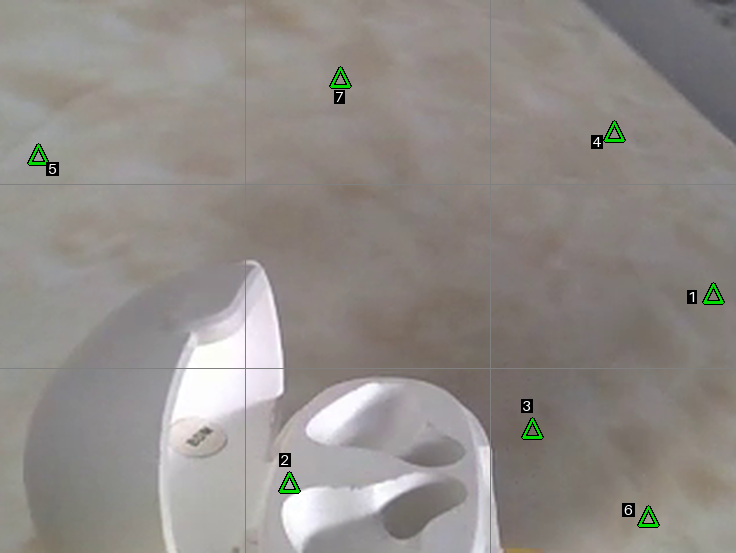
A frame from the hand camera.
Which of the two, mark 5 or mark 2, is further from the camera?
Mark 5, it's more distant.
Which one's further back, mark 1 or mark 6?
Farther: mark 1
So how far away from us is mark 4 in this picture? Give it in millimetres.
Approximately 618 mm.
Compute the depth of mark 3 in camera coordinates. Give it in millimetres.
391 mm.
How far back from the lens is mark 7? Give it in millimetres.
It's 500 mm away.
